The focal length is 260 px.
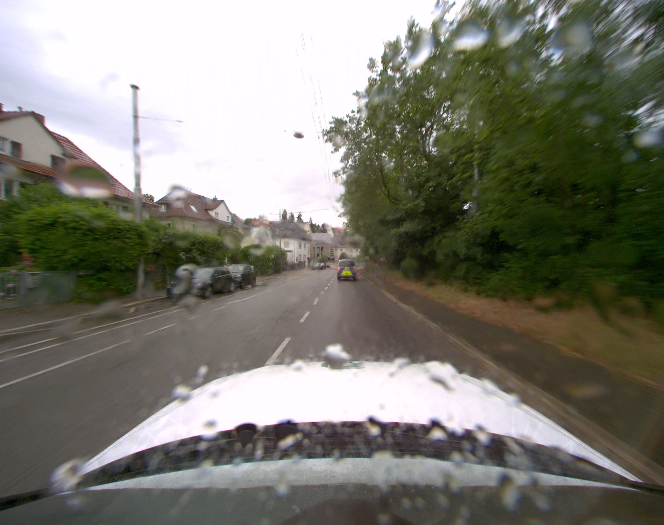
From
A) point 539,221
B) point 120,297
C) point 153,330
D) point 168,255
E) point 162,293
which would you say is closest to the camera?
point 153,330

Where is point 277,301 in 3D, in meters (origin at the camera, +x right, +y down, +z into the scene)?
(-2.22, 1.60, 10.84)

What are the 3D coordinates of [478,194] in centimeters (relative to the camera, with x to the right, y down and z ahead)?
(358, -165, 626)

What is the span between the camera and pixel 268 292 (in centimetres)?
1422

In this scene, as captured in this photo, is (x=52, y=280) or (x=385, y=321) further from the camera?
(x=52, y=280)

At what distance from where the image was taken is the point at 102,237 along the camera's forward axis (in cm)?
1061

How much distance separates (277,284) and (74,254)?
11844mm

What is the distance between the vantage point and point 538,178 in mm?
5296

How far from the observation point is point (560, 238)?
20.6ft

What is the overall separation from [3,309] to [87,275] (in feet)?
8.34

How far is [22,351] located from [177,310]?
4004mm

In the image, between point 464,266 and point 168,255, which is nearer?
point 464,266

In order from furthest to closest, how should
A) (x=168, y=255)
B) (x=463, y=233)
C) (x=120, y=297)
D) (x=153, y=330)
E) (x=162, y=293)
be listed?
1. (x=168, y=255)
2. (x=162, y=293)
3. (x=120, y=297)
4. (x=463, y=233)
5. (x=153, y=330)

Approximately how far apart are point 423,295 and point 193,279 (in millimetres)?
10077

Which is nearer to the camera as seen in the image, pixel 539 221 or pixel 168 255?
pixel 539 221

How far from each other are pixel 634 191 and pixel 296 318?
871 centimetres

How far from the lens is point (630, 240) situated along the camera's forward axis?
489 centimetres

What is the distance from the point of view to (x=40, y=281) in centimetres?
908

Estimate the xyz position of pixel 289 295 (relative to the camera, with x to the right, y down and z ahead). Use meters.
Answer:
(-2.11, 1.60, 13.02)

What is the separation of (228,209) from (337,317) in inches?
1630

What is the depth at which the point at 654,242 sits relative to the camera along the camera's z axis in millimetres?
4469

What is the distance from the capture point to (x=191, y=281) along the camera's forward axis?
11.5 metres

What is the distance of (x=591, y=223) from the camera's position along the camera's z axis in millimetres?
6970
